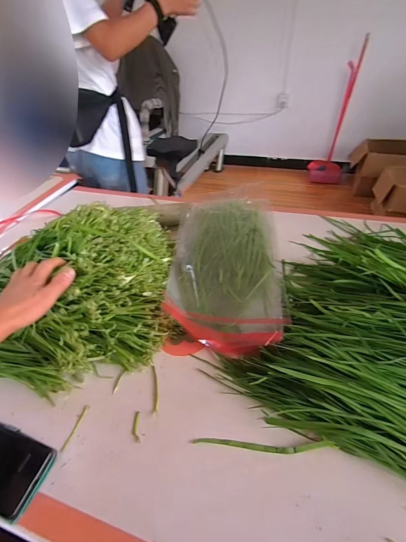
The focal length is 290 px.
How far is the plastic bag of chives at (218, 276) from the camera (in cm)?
57.3
